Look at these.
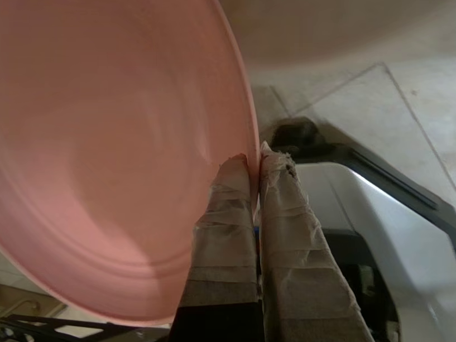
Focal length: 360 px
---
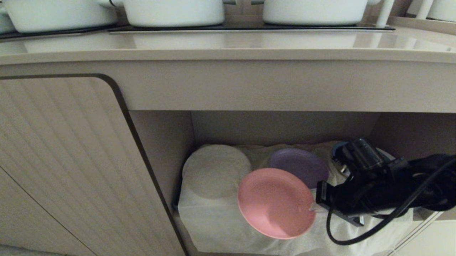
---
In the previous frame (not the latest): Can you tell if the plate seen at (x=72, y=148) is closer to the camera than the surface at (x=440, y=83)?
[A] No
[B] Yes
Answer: [B] Yes
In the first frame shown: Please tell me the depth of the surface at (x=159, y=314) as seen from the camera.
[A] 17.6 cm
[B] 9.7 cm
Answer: [A] 17.6 cm
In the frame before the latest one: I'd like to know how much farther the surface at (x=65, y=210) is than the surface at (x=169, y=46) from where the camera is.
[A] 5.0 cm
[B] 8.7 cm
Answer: [A] 5.0 cm
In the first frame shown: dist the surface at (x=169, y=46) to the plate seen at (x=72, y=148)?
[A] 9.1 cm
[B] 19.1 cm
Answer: [A] 9.1 cm
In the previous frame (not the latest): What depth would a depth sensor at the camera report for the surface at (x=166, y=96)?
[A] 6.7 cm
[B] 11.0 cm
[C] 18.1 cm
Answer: [C] 18.1 cm
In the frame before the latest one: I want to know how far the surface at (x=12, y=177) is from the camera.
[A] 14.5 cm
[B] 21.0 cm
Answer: [B] 21.0 cm
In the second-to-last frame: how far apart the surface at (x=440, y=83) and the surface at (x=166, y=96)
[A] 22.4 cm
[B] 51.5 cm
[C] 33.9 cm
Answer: [B] 51.5 cm
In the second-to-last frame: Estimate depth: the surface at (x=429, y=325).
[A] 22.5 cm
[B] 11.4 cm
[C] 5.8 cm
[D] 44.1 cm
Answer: [D] 44.1 cm
